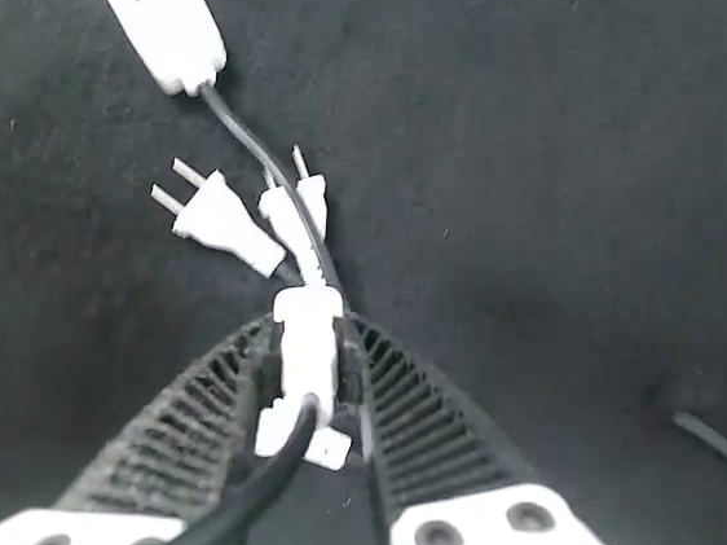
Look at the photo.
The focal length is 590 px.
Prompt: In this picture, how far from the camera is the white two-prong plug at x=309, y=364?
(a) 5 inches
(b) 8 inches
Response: (a) 5 inches

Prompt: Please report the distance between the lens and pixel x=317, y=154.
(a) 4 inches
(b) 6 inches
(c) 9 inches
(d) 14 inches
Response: (c) 9 inches

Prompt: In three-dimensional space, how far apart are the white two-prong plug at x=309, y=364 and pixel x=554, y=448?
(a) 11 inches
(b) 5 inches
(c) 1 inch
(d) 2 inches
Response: (b) 5 inches

